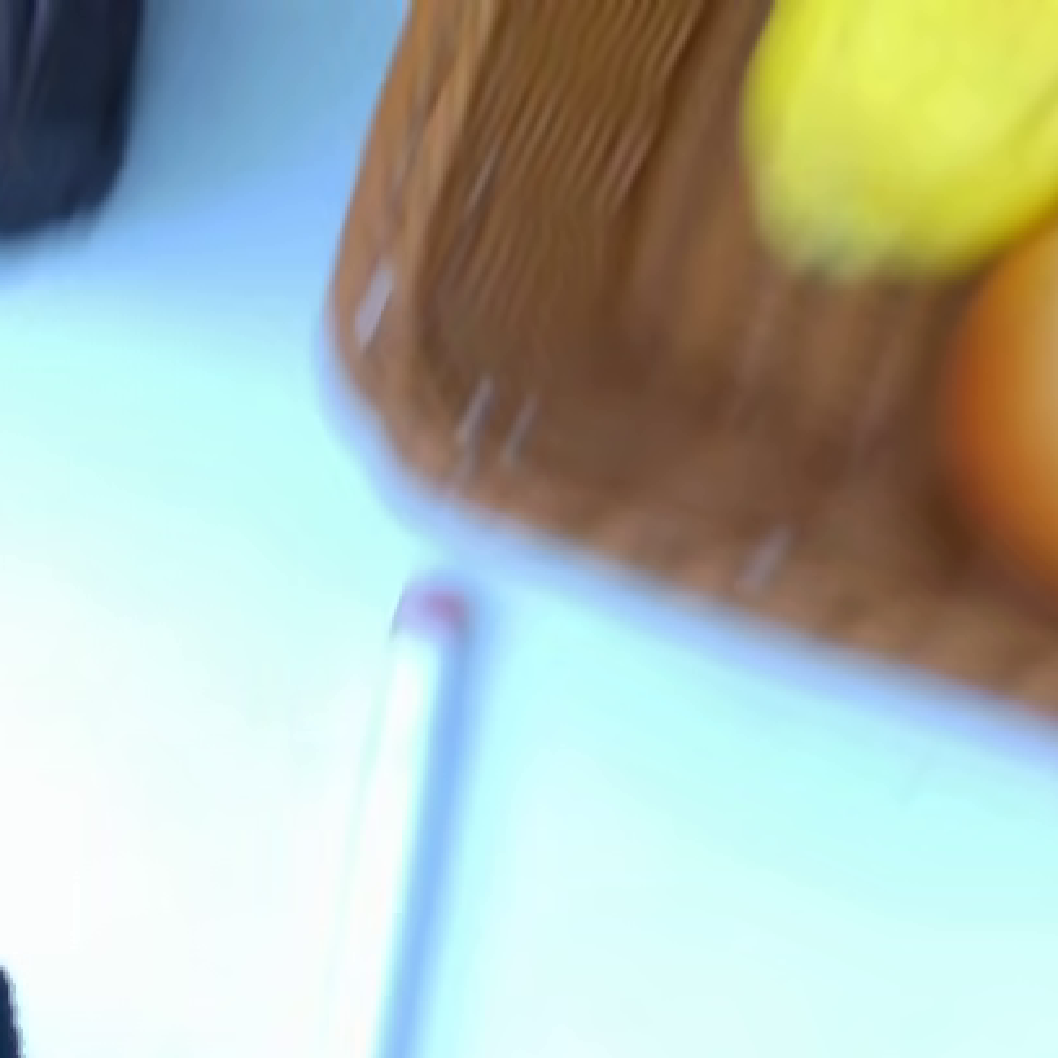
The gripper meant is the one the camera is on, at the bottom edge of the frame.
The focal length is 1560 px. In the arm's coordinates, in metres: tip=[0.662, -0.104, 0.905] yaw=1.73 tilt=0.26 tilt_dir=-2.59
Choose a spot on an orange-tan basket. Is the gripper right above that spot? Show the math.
Orange-tan basket: pixel (628, 304)
Spot straight below the gripper: (683, 631)
Offset right in the image ≈ -0.010 m
Offset up in the image ≈ 0.065 m
Image right, in the arm's axes = (cos(yaw), sin(yaw)) = (cos(1.73), sin(1.73)) = (-0.159, 0.987)
Image up, in the arm's axes = (-sin(yaw), cos(yaw)) = (-0.987, -0.159)
Move = offset right × image right + offset up × image up = -0.010 × (-0.159, 0.987) + 0.065 × (-0.987, -0.159) = (-0.063, -0.020) m
New position = tip + move = (0.662, -0.104) + (-0.063, -0.020) = (0.599, -0.124) m
Distance to move = √((-0.063)² + (-0.020)²) = 0.066 m
Lined up (within 0.02 m)? 0.066 ≥ 0.02, so no
